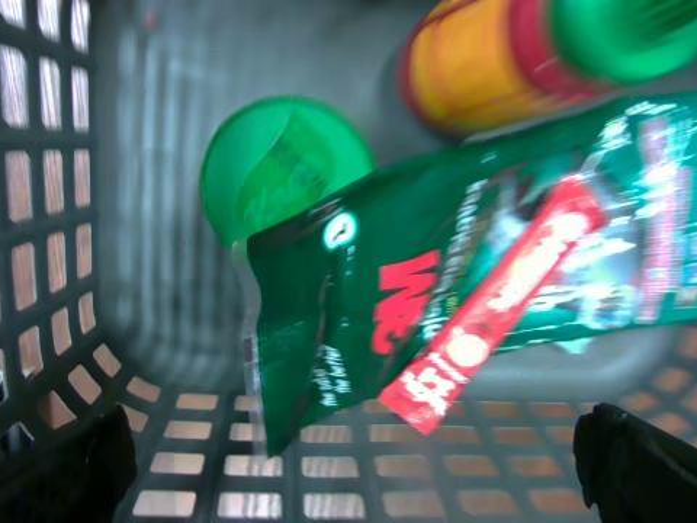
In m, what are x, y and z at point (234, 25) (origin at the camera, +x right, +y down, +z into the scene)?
(-0.058, -0.121, 0.243)

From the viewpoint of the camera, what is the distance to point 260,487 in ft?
0.701

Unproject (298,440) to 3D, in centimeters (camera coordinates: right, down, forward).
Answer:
(-2.5, 9.1, 24.0)

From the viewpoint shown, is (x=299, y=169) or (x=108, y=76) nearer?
(x=299, y=169)

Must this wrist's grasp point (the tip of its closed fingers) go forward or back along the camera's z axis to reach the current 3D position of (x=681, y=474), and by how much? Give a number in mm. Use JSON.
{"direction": "back", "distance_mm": 28}

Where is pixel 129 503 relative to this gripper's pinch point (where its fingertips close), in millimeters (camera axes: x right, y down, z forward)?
(-92, 66, 101)

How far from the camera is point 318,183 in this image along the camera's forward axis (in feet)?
0.613

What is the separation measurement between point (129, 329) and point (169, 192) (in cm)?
8.0

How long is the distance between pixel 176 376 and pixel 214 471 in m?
0.071

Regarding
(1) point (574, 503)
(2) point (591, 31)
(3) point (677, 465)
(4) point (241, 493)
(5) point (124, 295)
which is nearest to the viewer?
(3) point (677, 465)

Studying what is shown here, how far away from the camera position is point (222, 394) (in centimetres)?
26.5

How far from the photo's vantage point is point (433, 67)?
0.660ft

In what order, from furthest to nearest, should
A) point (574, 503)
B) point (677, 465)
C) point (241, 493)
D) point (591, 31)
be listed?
1. point (574, 503)
2. point (241, 493)
3. point (591, 31)
4. point (677, 465)

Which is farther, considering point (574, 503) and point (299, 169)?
point (574, 503)

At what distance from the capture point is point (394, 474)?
9.13 inches

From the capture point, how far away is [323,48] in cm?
25.1

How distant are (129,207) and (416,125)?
0.162 meters

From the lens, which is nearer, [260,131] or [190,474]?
[260,131]

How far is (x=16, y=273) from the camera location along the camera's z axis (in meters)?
0.189

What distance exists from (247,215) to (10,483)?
126 millimetres

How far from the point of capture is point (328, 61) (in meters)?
0.253

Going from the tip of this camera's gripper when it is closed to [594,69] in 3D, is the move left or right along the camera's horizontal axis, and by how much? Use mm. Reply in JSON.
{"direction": "right", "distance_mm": 67}

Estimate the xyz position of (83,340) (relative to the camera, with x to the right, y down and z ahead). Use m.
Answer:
(-0.132, 0.040, 0.238)

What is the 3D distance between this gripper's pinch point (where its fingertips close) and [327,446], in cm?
15.9

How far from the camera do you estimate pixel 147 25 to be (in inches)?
9.36

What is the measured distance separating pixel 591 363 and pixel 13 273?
32.6 centimetres

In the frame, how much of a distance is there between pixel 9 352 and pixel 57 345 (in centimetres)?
3.3
